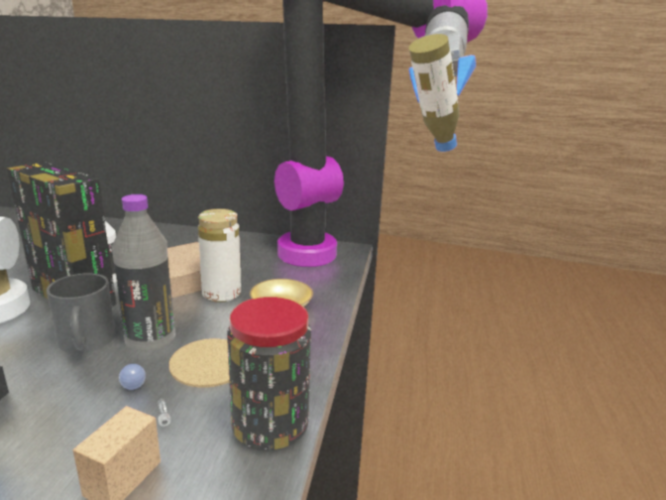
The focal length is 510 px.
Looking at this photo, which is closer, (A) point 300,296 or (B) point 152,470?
(B) point 152,470

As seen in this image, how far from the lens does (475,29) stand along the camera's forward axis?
88.3 centimetres

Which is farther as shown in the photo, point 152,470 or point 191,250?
point 191,250

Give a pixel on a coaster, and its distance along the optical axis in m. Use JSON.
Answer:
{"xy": [201, 363], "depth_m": 0.664}

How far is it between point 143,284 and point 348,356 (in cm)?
65.3

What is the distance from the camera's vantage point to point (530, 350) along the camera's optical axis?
2419 millimetres

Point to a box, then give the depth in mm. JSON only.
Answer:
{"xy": [60, 224], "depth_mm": 705}

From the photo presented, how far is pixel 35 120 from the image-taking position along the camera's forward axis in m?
1.116

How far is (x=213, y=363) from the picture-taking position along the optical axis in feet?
2.182

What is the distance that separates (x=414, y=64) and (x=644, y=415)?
6.514 feet

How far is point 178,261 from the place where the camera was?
87.7cm

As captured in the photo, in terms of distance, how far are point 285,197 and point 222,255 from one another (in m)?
0.206

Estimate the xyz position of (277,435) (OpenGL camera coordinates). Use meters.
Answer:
(-0.058, -0.191, -0.524)

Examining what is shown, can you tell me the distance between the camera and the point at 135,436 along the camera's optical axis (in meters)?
0.467

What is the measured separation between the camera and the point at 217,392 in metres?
0.618

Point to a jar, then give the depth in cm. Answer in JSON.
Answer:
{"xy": [219, 255], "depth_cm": 78.8}

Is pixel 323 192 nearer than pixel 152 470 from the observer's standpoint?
No

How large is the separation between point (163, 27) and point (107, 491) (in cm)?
86.2

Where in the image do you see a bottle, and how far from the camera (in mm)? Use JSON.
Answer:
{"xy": [436, 88], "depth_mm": 656}

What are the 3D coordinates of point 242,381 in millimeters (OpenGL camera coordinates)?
(-91, -131, -504)

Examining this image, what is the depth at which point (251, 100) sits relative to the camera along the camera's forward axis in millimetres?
1016
